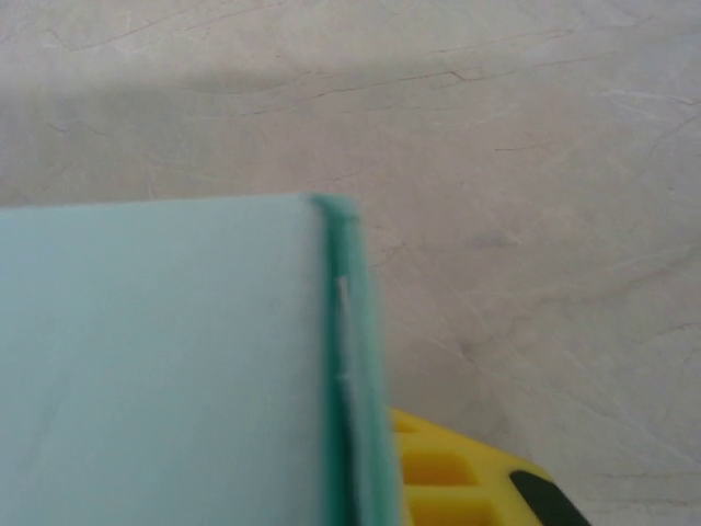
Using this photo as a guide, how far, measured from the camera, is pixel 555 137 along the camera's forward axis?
0.137 m

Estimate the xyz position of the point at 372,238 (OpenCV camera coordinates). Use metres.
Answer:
(0.009, -0.009, 0.140)

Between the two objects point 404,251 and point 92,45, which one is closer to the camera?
point 404,251

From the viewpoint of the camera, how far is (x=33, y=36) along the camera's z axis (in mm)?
193

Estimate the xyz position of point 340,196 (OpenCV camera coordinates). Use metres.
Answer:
(-0.002, -0.023, 0.146)

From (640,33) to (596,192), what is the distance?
0.193 ft

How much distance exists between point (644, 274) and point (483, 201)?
1.97 inches

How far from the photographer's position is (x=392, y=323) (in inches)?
5.22

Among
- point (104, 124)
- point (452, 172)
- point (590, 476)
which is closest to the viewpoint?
point (590, 476)

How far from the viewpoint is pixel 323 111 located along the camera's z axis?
156 millimetres

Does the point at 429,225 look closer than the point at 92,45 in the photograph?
Yes

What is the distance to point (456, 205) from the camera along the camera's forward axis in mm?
138

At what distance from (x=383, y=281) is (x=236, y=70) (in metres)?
0.103

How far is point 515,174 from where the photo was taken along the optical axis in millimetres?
137

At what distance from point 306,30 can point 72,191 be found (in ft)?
0.364

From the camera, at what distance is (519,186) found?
0.445 ft

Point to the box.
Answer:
(164, 362)

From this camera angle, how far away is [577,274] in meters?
0.126
